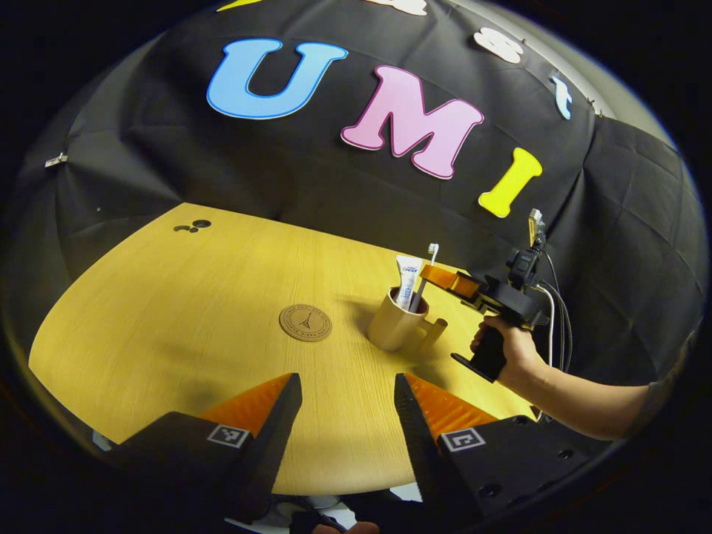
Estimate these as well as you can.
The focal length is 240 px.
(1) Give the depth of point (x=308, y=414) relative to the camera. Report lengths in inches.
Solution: I'd estimate 9 inches.
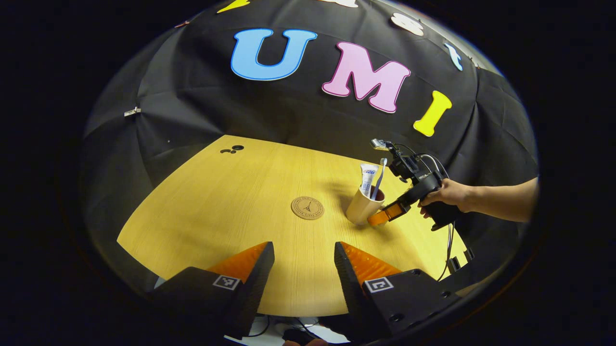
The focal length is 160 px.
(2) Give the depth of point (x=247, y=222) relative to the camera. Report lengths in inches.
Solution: I'd estimate 13 inches.
